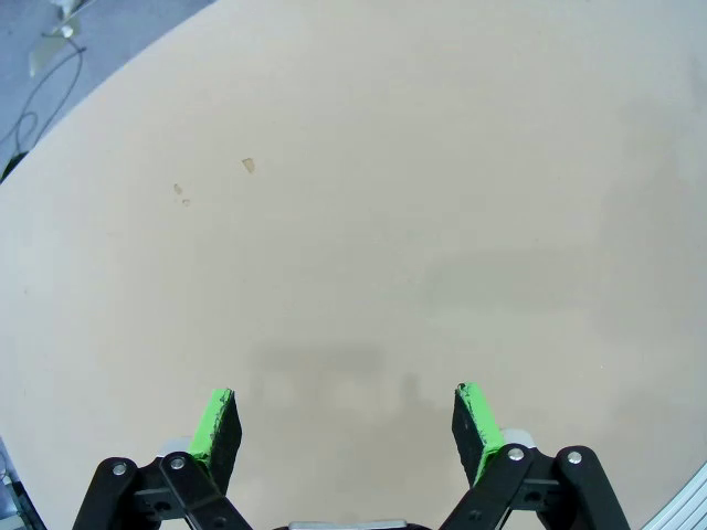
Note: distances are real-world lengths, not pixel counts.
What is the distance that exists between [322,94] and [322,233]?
0.121 metres

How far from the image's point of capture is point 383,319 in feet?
0.922

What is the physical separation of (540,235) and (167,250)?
0.295m

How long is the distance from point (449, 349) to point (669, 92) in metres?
0.350

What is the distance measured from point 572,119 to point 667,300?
174 millimetres

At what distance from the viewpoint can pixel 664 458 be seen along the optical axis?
0.251m

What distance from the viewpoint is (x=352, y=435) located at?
10.75 inches

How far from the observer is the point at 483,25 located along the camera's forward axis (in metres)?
0.301

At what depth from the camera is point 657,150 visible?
28.0cm

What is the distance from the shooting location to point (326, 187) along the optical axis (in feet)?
0.968

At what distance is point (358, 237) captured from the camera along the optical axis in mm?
289

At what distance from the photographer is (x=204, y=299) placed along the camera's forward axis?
29.2 centimetres

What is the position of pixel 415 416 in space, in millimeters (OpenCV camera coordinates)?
(39, 93, 272)

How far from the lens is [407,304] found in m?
0.281

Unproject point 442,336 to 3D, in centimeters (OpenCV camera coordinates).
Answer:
(5.7, 3.6, 27.7)

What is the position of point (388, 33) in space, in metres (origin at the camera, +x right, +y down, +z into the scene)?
(0.024, -0.225, 0.307)

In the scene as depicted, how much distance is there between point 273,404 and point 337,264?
0.113 metres

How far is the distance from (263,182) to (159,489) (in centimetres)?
25.5
